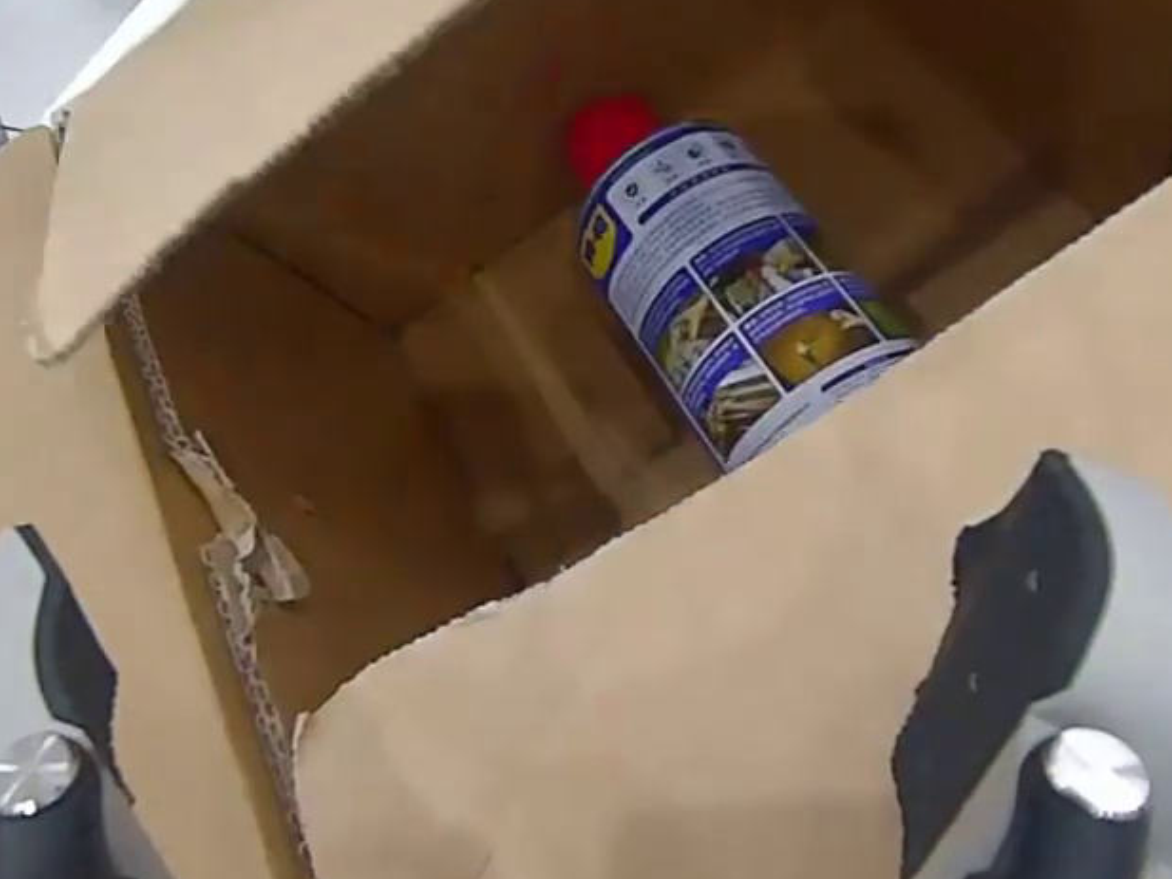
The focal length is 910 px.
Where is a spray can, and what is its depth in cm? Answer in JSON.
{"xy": [696, 245], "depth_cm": 27.6}
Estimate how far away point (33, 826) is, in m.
0.076
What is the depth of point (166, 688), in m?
0.173
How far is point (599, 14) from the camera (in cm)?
28.5
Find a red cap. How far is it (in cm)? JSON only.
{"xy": [603, 128], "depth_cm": 31.3}
